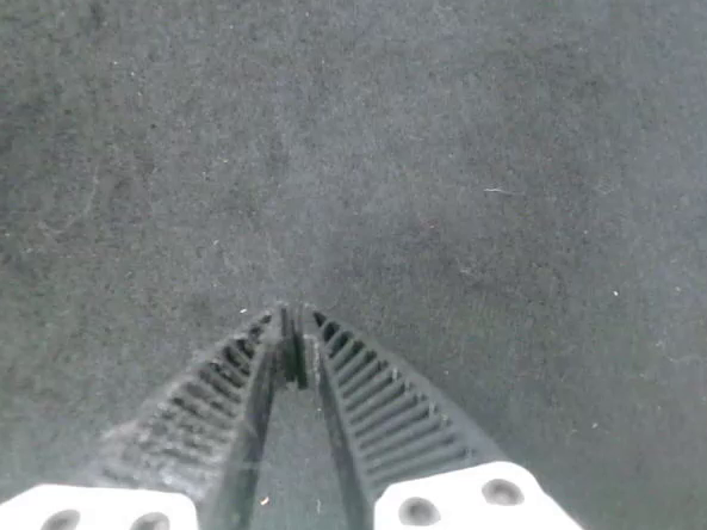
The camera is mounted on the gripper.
The distance between the lens and the spot at pixel x=498, y=103 is 0.17 meters.
Given the spot at pixel x=43, y=30 and the spot at pixel x=671, y=19, the farther one from the lens is the spot at pixel x=671, y=19.
Measured from the camera, the spot at pixel x=129, y=171 is 0.15 meters away.
In camera coordinates, the spot at pixel x=178, y=185 has a depth of 0.15 meters.
Of the spot at pixel x=460, y=11 and the spot at pixel x=382, y=472, the one nearer the lens is the spot at pixel x=382, y=472.
